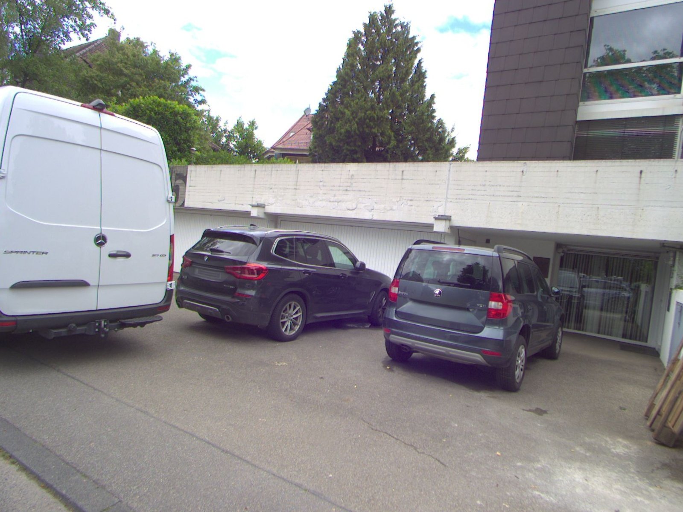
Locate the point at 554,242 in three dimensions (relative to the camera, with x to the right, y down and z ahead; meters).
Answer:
(5.06, -0.31, 9.84)

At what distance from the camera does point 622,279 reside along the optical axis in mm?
9713

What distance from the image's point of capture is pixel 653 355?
8.10 meters

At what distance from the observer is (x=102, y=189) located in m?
4.50

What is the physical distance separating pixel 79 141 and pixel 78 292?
4.76ft

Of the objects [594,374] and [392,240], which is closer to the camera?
[594,374]

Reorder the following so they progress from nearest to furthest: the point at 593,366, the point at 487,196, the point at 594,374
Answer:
the point at 594,374 < the point at 593,366 < the point at 487,196

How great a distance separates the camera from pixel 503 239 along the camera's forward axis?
1048cm

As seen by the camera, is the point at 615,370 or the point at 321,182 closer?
the point at 615,370

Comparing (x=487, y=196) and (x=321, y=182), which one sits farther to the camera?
(x=321, y=182)

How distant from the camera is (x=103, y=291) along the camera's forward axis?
179 inches

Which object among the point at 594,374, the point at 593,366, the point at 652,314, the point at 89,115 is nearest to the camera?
the point at 89,115

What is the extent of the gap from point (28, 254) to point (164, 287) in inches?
57.7

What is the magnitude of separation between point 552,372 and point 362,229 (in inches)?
231

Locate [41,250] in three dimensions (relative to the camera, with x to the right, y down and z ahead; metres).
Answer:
(-2.81, -0.05, 4.06)

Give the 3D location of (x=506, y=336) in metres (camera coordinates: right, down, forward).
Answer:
(1.84, 0.86, 4.59)

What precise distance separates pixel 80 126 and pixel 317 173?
6.94 meters

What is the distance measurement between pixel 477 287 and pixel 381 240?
19.1 ft

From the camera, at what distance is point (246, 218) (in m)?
13.1

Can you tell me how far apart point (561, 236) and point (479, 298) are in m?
4.46

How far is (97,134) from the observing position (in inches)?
176

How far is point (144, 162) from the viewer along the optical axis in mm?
4915

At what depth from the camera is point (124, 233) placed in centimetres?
469
